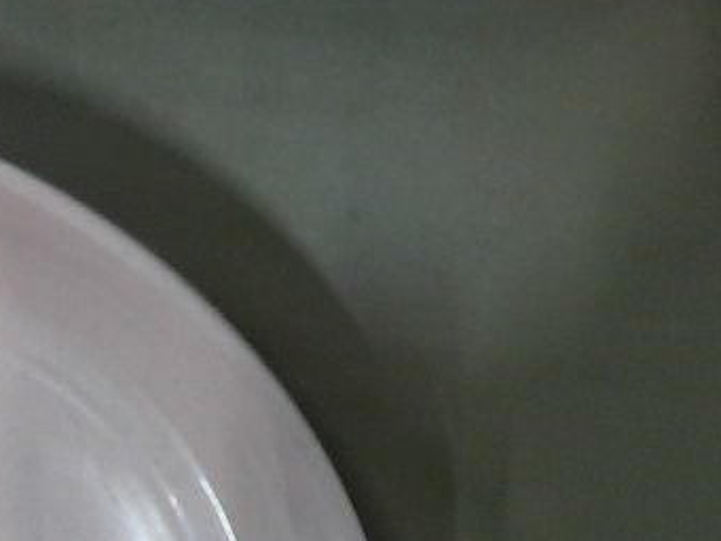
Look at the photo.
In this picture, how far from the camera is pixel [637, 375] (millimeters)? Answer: 153mm or so.
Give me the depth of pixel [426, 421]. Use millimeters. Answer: About 161mm.
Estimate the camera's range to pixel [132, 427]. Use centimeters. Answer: Roughly 16.5cm.
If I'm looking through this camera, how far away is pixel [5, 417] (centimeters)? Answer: It's roughly 16.9cm from the lens.
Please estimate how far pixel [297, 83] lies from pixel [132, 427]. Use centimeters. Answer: It's about 6.4cm.
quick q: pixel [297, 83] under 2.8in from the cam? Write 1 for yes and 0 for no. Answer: 0
